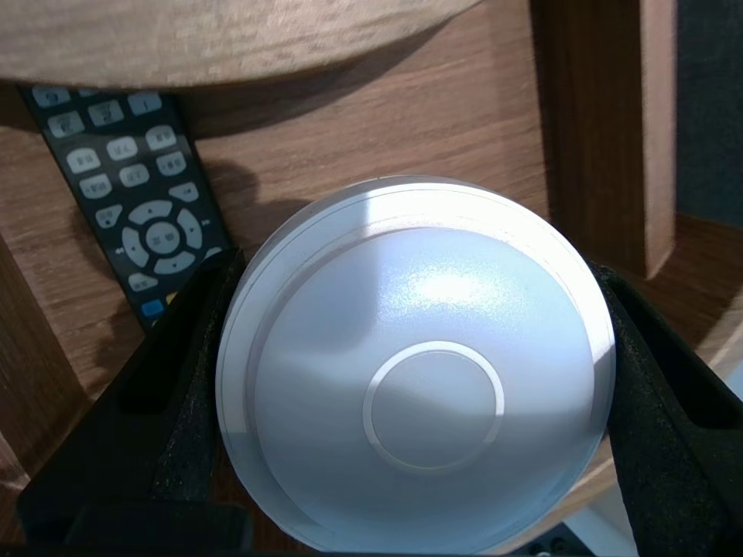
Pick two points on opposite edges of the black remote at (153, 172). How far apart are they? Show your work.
Physical size ~ 4.8 cm
Edge pixels: (81, 210), (194, 152)
Size in the image = sqrt((194 - 81)**2 + (210 - 152)**2) = 127 px
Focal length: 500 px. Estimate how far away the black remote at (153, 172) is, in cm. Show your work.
Depth = focal length * physical size / size in the image = 500 * 4.8 / 127 = 18.9 cm
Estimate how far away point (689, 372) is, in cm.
8.5
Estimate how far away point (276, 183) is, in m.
0.225
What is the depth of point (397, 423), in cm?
8.8
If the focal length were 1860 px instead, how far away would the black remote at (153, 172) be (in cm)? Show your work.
Depth = focal length * physical size / size in the image = 1860 * 4.8 / 127 = 70.3 cm
